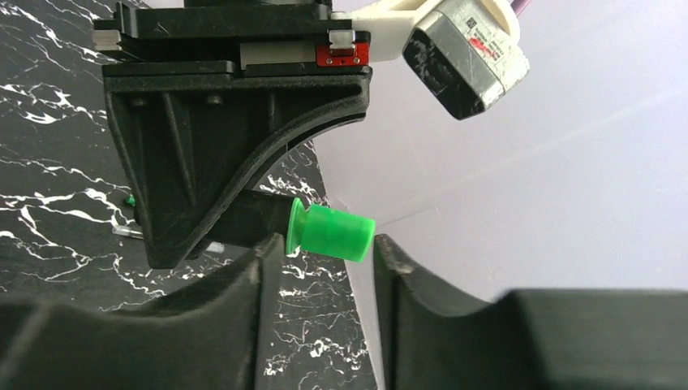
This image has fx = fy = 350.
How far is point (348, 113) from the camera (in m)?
0.14
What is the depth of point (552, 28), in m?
0.68
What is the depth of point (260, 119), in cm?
14.2
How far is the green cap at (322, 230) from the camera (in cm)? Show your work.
True span ~ 3.7 cm
Opposite edges: (289, 225), (371, 239)
Span in the image = sqrt((371 - 289)**2 + (239 - 225)**2) = 83 px
Depth = focal length * true span / span in the image = 350 * 3.7 / 83 = 15.6 cm
